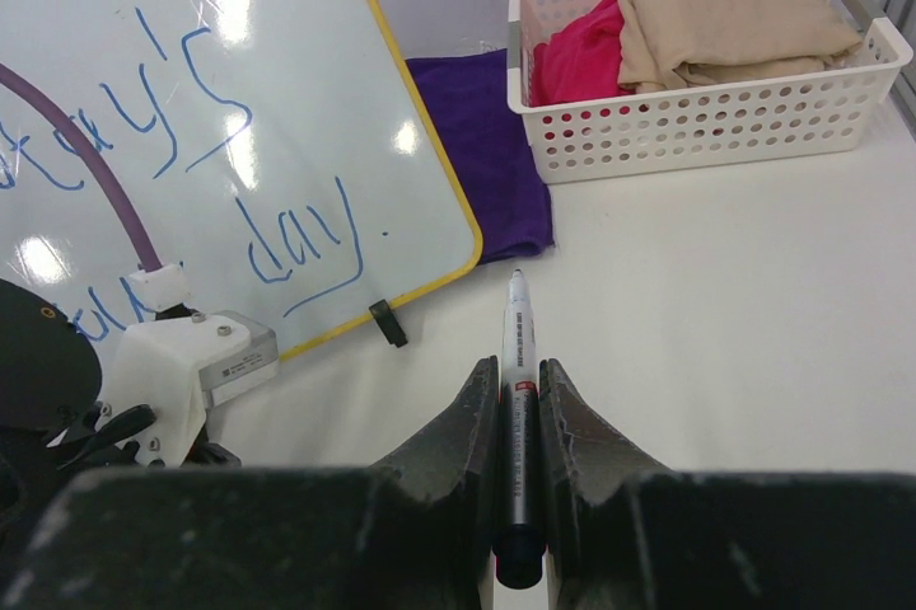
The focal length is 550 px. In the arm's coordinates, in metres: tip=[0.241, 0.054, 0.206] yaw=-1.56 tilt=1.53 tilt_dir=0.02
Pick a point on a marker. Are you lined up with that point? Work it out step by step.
Marker: at (519, 520)
Where the gripper would land, going straight down: (520, 369)
Error right in the image: about 0.005 m
Error up in the image: about -0.048 m
Image right, in the arm's axes = (cos(yaw), sin(yaw)) = (cos(-1.56), sin(-1.56)) = (0.011, -1.000)
Image up, in the arm's axes = (-sin(yaw), cos(yaw)) = (1.000, 0.011)
Move = error right * image right + error up * image up = 0.005 * (0.011, -1.000) + (-0.048) * (1.000, 0.011) = (-0.048, -0.006) m
Target = tip + move = (0.241, 0.054) + (-0.048, -0.006) = (0.193, 0.048) m
Length of the move = sqrt((-0.048)^2 + (-0.006)^2) = 0.048 m
Lined up (within 0.02 m)? 0.048 >= 0.02, so no
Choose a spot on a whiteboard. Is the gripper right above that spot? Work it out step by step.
Whiteboard: at (242, 101)
Where the gripper would land, going straight down: (520, 369)
Error right in the image: about -0.184 m
Error up in the image: about 0.230 m
Image right, in the arm's axes = (cos(yaw), sin(yaw)) = (cos(-1.56), sin(-1.56)) = (0.011, -1.000)
Image up, in the arm's axes = (-sin(yaw), cos(yaw)) = (1.000, 0.011)
Move = error right * image right + error up * image up = -0.184 * (0.011, -1.000) + 0.230 * (1.000, 0.011) = (0.228, 0.187) m
Target = tip + move = (0.241, 0.054) + (0.228, 0.187) = (0.469, 0.241) m
Length of the move = sqrt(0.228^2 + 0.187^2) = 0.295 m
Lined up (within 0.02 m)? 0.295 >= 0.02, so no
